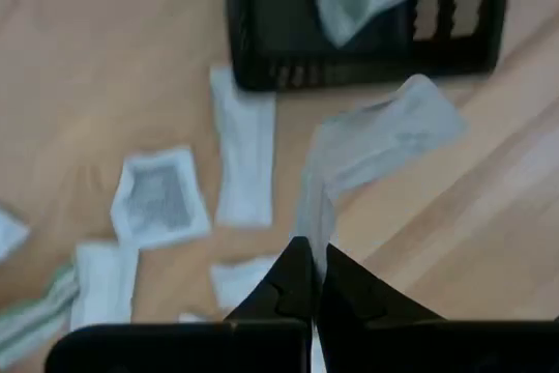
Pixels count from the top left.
Give me the width of the small white packet at 158,207, please. (in cm) Digits only.
=> 4.9
Looking at this photo, what's the depth of the small white packet at 158,207? (in cm) Digits only.
=> 18.8
Give the 3D distance separating the black tray at 285,55 and the small white packet at 158,207. (in cm) Digits only.
=> 10.7
